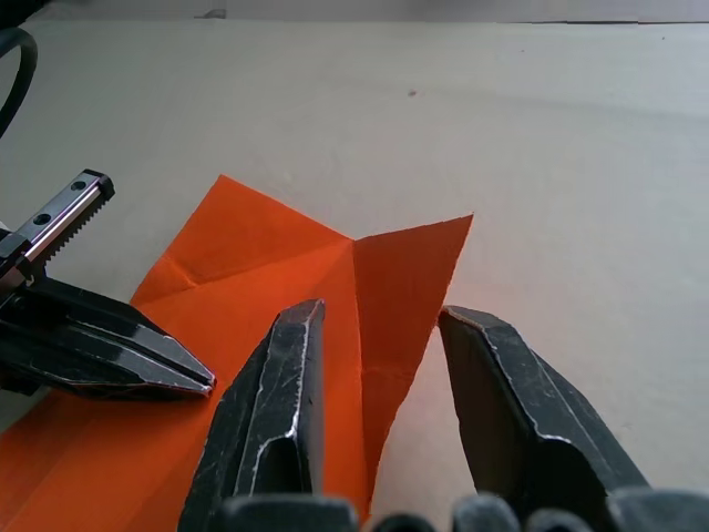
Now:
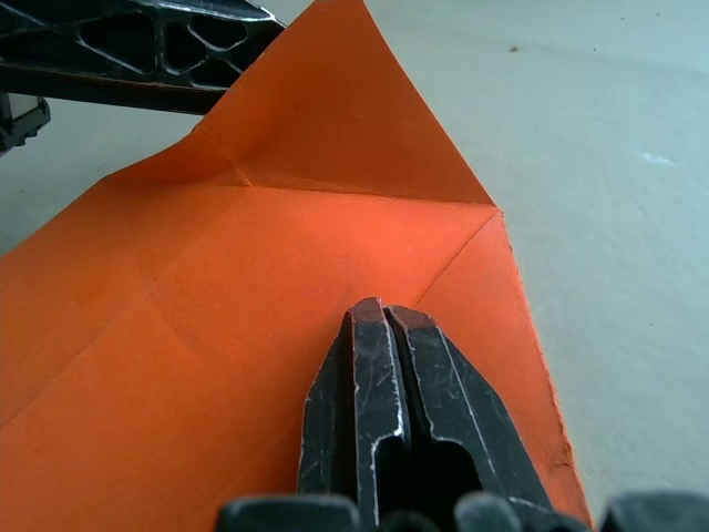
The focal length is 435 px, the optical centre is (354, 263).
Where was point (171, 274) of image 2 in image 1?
[184, 308]
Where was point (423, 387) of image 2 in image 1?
on the gripper
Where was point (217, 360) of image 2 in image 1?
[211, 360]
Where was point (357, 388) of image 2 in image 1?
on the gripper
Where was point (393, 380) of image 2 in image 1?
on the gripper
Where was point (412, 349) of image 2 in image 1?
on the gripper
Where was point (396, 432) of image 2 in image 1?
on the gripper
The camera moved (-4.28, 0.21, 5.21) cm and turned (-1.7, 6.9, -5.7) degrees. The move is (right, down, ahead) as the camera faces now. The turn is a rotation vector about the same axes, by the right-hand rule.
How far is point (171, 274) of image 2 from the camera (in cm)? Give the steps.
Same point in image 1: (184, 308)
Lens distortion: small
Without the rotation = (184, 308) rotated by (1.7, -6.9, 5.7) degrees = (118, 276)
Parallax in x = 118 - 171 = -53 px
Pixels from centre = 118 - 354 = -236 px
Depth = (focal length * move right - pixels from centre * move ahead) / parallax = (435 * (-4.28) - (-236) * 5.21) / (-53) = (-1861.8 - (-1229.56)) / (-53) = -632.24 / (-53) = 11.9 cm
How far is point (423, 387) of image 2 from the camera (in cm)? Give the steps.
Same point in image 1: it moves with the camera, so can't triangulate
Depth ≈ 6.5 cm
